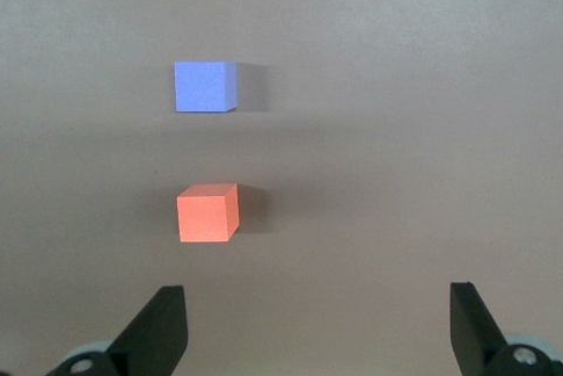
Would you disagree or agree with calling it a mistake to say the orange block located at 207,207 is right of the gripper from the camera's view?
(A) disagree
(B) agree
B
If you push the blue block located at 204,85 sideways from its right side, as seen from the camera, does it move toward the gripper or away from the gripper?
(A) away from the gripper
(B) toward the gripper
A
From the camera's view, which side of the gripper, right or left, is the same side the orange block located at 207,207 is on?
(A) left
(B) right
A
